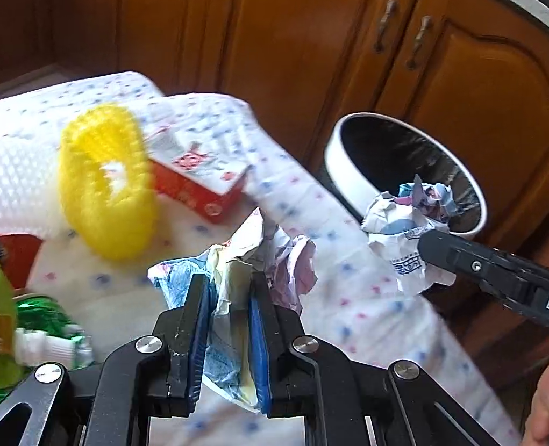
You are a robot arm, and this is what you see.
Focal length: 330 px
Point (194,84) appears at a camera distance of 83.1 cm.
The picture puts point (355,318) at a depth of 22.5 cm.
The camera sees point (187,318) at a depth of 9.1 cm.
Along the camera's viewing axis, point (193,339) is 8.4 cm out.
Point (178,375) sits 7.2 cm from the camera.
Seen from the camera, point (153,256) lies at a depth of 21.5 cm.
Point (355,318) lies at a distance from point (153,256) of about 14.8 cm.
From where the picture was taken, point (19,182) is about 16.3 cm away.
